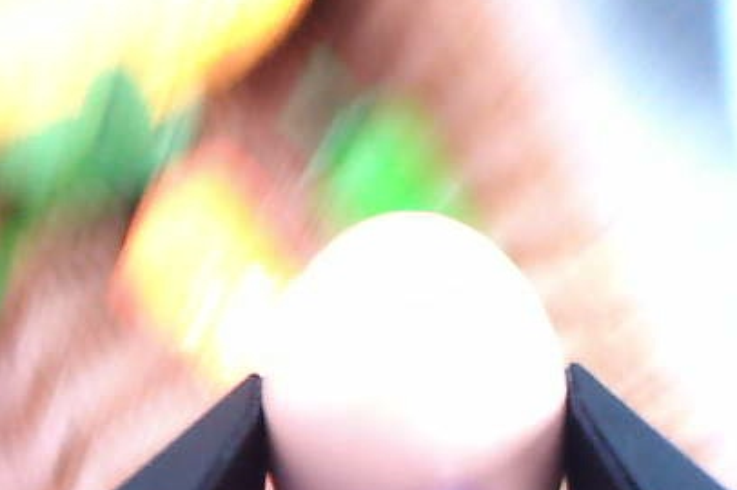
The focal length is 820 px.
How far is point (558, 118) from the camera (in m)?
0.223
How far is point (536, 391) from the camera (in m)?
0.099
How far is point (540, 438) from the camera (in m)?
0.098
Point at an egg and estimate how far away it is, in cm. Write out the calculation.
Location: (414, 382)
Endpoints: (267, 419), (563, 419)
Size in pixels = 563 − 267 = 296 px
Actual size ≈ 3.6 cm
Distance = focal length × actual size ÷ size in pixels = 820 × 3.6 ÷ 296 = 10.0 cm
